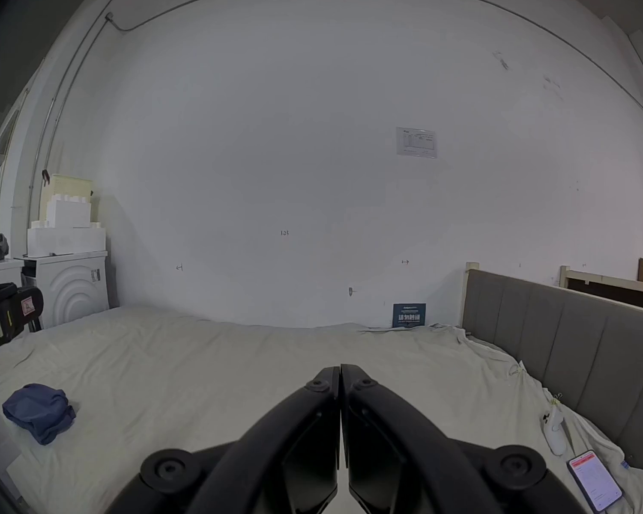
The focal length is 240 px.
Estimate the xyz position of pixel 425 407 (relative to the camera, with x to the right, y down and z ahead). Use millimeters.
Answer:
(251, 375, 491)

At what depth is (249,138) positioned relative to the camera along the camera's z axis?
1.19 metres

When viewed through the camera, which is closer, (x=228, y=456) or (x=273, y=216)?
(x=228, y=456)

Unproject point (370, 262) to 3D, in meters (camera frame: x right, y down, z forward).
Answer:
(0.242, 0.029, 1.179)

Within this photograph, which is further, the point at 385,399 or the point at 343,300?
the point at 343,300

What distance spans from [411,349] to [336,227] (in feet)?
2.18

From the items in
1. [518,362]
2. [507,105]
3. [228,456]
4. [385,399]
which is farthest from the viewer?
[507,105]

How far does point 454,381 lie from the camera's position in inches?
22.64

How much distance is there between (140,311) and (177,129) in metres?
1.10

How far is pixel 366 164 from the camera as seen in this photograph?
45.39 inches

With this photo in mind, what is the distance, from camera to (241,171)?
120.2cm

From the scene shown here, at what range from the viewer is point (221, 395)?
55.2 cm

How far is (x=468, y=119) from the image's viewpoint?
108.4 cm

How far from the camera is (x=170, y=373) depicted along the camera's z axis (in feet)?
2.00

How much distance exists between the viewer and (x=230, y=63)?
1.16 metres

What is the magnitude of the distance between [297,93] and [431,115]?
2.444ft

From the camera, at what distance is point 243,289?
1.23 m

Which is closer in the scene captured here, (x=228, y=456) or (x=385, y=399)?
(x=228, y=456)

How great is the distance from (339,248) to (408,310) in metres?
0.48

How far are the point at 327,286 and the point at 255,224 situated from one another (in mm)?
480

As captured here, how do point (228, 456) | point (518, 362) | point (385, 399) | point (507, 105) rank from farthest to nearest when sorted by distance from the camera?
point (507, 105) → point (518, 362) → point (385, 399) → point (228, 456)

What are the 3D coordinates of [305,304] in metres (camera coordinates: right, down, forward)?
(-0.084, 0.241, 1.213)

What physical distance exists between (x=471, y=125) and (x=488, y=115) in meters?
0.16
